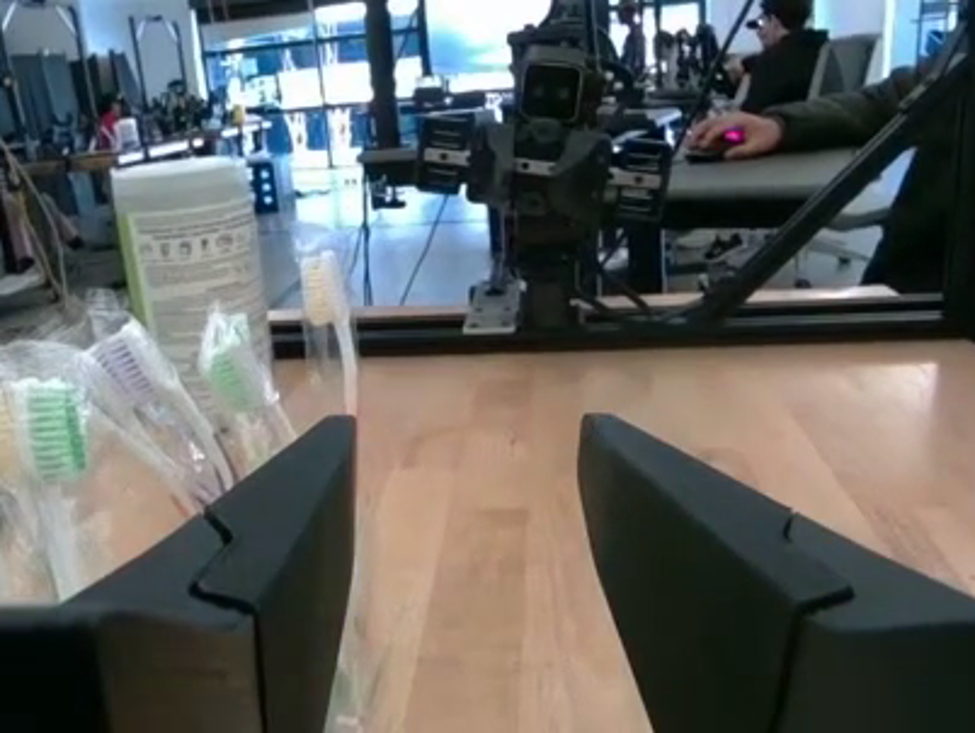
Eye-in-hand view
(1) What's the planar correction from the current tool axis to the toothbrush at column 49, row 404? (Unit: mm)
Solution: left: 101; down: 40
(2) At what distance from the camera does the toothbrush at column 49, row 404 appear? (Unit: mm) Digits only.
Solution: 207
